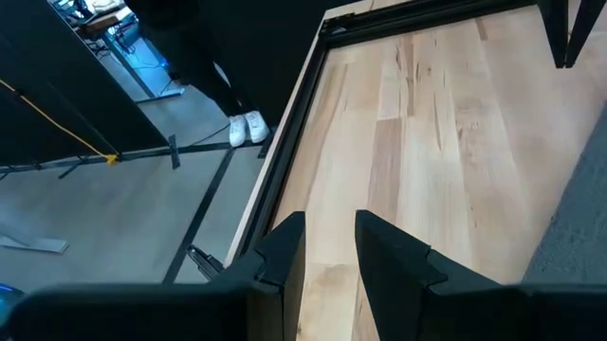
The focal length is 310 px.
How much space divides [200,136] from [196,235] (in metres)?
0.92

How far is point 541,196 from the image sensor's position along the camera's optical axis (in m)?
0.25

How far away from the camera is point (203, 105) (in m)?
2.60

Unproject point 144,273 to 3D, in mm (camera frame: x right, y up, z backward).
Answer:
(-819, -508, -1547)

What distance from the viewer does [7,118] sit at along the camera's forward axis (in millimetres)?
2398

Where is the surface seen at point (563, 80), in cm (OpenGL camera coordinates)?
(27.5, 10.0, -32.4)

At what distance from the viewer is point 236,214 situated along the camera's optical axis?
1.60 metres

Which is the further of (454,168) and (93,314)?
(454,168)

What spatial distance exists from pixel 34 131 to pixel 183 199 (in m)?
1.65

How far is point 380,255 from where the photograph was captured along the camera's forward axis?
79 millimetres

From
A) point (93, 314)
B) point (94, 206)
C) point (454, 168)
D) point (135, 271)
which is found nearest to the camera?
point (93, 314)

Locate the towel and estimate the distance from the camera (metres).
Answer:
[579,227], 0.225 metres

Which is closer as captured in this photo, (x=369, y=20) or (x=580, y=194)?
(x=580, y=194)

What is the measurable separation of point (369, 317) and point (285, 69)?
1.45 metres

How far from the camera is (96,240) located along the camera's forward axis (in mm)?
1866

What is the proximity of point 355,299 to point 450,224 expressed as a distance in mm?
103

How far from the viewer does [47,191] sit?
2.52 metres

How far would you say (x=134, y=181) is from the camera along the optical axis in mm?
2166
